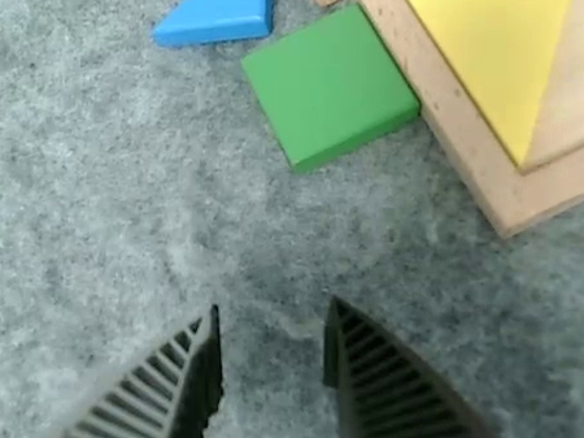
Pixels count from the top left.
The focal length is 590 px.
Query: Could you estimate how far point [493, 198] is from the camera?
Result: Depth: 0.139 m.
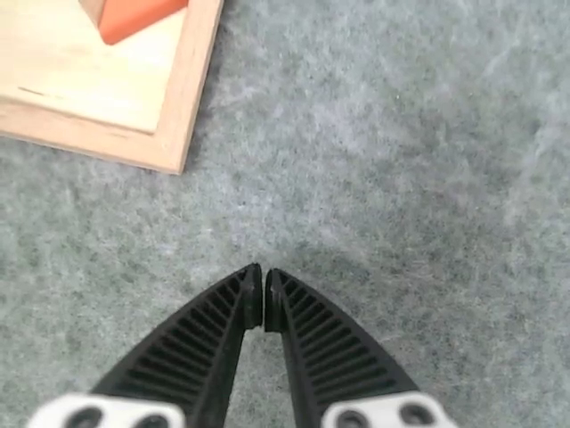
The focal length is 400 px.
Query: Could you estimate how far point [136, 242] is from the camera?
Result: Depth: 0.141 m.
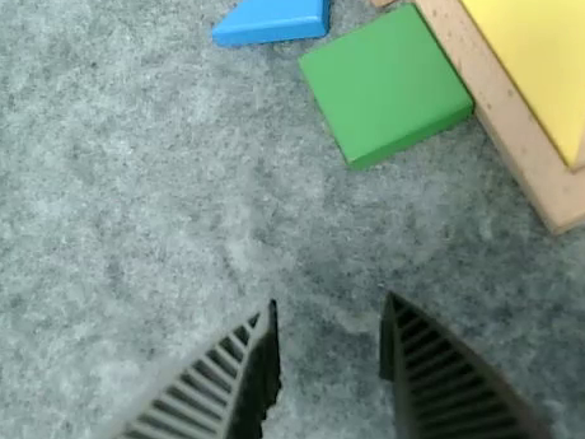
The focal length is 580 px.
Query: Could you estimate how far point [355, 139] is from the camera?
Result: Depth: 0.148 m.
